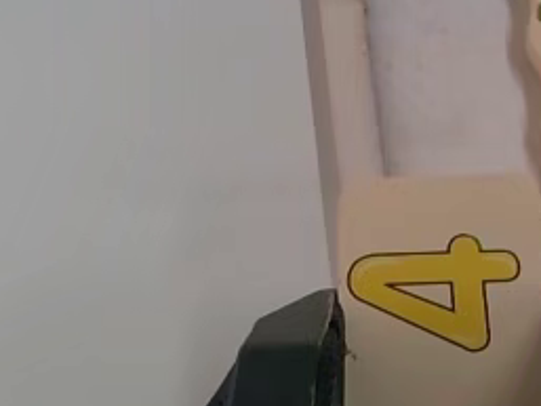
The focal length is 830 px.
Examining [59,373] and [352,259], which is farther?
[59,373]

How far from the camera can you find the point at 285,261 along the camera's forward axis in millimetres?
143

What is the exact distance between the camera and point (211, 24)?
0.517 feet

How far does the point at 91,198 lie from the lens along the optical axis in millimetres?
150

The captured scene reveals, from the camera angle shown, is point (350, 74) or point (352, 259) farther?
point (350, 74)

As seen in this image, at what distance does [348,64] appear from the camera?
0.150 metres

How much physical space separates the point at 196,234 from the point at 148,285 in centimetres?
1.2

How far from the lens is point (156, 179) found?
5.90 inches

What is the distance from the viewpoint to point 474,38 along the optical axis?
0.149m

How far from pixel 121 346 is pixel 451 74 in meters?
0.075

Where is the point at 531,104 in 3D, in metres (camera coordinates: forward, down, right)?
(0.142, -0.017, 0.046)

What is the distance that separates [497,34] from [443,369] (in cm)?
7.9

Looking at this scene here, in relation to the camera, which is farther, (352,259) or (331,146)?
(331,146)

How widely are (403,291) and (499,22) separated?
0.241 ft

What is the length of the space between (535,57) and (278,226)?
5.4 centimetres

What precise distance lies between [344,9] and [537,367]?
0.084 meters

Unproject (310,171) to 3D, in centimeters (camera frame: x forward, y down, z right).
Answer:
(14.6, -0.5, 0.7)

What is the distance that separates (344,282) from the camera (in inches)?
3.85

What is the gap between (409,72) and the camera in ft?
0.489

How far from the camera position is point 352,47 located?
15.1cm

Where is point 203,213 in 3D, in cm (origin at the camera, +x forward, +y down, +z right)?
(14.7, 0.2, -1.1)
